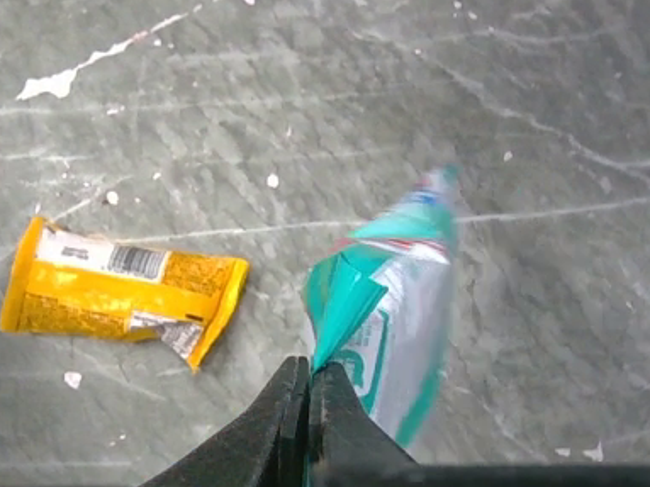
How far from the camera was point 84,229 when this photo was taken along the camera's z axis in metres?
0.39

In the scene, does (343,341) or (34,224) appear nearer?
(343,341)

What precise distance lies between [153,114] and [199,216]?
68mm

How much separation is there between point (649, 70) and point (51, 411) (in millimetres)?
384

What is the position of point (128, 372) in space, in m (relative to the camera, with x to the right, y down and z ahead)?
(-0.111, 0.073, 0.374)

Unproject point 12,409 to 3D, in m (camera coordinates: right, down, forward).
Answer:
(-0.179, 0.095, 0.378)

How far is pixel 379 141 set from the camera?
0.38 meters

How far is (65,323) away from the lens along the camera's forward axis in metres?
0.36

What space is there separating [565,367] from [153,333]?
0.22m

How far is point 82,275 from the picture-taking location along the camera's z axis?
0.36 metres

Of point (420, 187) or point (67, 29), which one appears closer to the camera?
point (420, 187)

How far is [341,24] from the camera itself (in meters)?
0.40

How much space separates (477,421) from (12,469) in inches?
10.31

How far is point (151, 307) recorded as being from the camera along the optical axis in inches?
13.94

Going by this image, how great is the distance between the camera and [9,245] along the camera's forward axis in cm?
39.7

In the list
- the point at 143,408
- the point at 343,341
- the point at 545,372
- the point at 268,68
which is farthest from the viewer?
the point at 268,68

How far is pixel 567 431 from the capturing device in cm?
33.9

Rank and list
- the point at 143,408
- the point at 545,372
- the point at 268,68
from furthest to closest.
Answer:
the point at 268,68
the point at 143,408
the point at 545,372

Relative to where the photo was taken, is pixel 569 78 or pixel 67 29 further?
pixel 67 29

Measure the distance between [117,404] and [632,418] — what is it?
278 millimetres

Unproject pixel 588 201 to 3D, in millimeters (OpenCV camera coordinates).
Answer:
(142, -23, 359)

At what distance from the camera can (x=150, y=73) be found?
405 mm

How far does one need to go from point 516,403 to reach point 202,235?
7.72 inches
